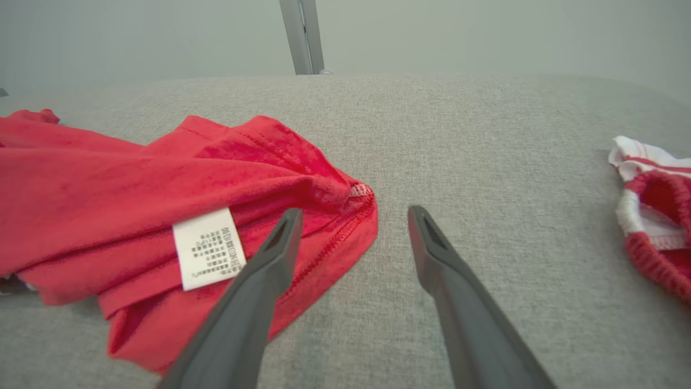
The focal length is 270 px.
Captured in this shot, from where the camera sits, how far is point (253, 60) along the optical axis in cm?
61.7

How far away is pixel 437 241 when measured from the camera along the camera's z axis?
3.54 inches

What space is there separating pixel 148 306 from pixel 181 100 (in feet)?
0.79

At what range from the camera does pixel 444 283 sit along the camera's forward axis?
7.6 centimetres

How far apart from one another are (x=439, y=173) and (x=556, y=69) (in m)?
0.58

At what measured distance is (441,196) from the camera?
0.517 ft

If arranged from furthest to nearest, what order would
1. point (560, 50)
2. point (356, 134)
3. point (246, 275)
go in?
1. point (560, 50)
2. point (356, 134)
3. point (246, 275)

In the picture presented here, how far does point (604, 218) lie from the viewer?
14.1 centimetres

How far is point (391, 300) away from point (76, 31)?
957 millimetres

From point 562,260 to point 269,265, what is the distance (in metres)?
0.14

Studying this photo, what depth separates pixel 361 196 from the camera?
0.473ft

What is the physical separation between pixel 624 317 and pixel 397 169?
12.9cm

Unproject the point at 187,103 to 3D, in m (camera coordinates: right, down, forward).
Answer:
(-0.163, -0.091, 0.270)

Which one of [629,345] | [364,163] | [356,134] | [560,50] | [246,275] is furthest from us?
[560,50]

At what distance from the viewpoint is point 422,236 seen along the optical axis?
9.0 cm

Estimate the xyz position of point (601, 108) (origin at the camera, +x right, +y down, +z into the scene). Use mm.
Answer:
(223, -73, 223)

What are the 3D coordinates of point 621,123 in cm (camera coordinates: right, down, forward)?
(22.3, -5.5, 20.6)

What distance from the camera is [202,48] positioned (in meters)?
0.61

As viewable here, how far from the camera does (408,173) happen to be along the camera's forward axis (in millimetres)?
172

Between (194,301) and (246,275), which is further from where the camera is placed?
(194,301)

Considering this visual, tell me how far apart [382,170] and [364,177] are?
13mm

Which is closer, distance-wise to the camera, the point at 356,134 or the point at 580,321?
the point at 580,321
